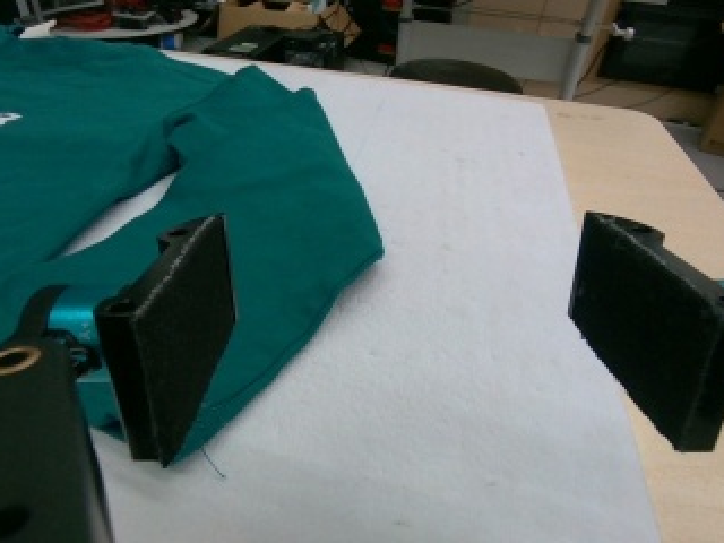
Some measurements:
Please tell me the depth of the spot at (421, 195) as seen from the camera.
265 mm
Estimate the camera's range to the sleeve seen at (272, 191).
241 mm
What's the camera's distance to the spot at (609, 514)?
132 mm
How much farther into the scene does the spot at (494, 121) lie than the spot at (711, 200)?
71 mm
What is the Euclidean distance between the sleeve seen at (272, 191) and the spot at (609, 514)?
187 mm
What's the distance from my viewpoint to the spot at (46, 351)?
65 mm
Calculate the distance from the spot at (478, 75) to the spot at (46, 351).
1171 mm
